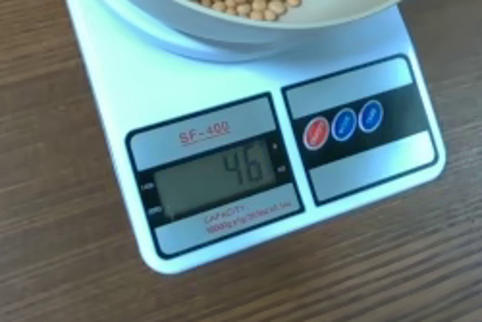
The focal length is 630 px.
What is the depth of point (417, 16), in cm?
33.3
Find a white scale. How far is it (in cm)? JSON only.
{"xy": [263, 143], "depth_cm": 27.5}
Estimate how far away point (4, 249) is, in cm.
25.8
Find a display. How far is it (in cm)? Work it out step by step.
Location: (220, 176)
Opposite edges: (161, 196), (269, 160)
Apparent span = √((269 - 161)² + (196 - 160)²) = 114 px
Physical span ≈ 4.9 cm
Distance = focal length × physical span / apparent span = 630 × 4.9 / 114 = 27.1 cm
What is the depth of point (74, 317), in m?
0.258
